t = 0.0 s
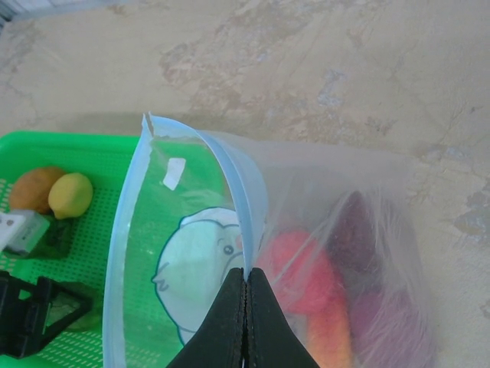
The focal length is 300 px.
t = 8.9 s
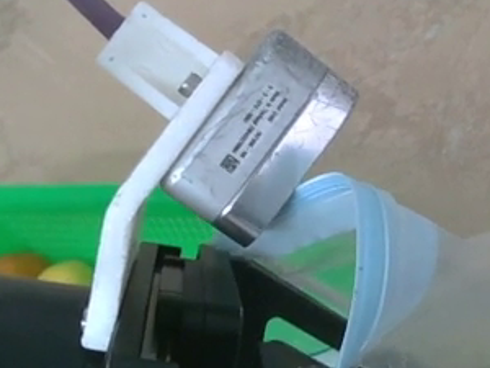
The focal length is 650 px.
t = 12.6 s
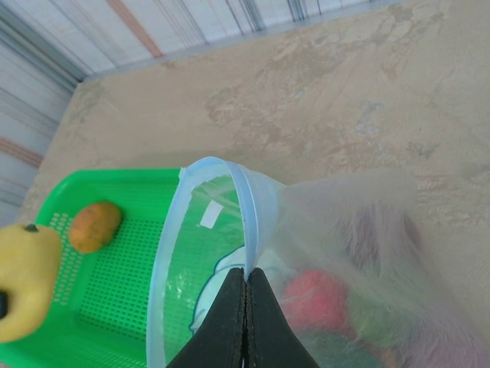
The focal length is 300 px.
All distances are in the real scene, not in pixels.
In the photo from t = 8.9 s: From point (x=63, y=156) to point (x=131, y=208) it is 52.3 centimetres.
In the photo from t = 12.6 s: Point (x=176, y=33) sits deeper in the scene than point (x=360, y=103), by 23.7 centimetres.
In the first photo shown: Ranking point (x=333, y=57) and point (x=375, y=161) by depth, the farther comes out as point (x=333, y=57).
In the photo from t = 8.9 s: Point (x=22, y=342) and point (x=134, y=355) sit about 3.6 centimetres from each other.
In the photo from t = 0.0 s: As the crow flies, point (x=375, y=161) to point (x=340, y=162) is 3.9 centimetres.
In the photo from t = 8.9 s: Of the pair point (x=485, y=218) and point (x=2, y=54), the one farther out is point (x=2, y=54).
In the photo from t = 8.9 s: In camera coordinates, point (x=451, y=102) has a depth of 44.6 centimetres.
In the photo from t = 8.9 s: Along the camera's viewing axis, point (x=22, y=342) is 14.4 centimetres out.
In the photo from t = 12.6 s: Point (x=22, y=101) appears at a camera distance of 74.0 centimetres.
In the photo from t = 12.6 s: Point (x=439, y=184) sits 34.0 centimetres from the camera.
